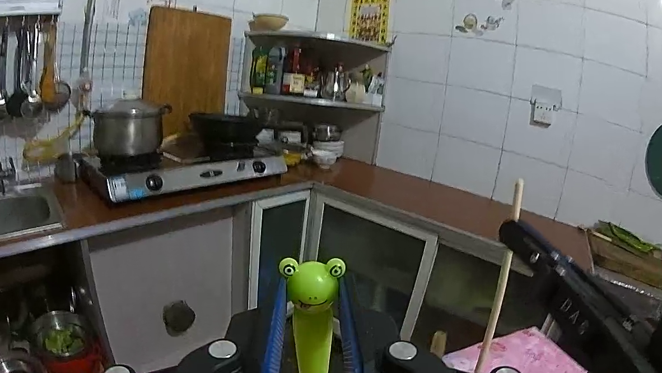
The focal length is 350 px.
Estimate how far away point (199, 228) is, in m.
1.112
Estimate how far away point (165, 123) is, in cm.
138.6
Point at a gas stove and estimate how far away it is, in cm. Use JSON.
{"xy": [182, 167], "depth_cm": 101.7}
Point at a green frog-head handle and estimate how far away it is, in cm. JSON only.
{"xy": [312, 284], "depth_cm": 11.0}
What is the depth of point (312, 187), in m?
1.398
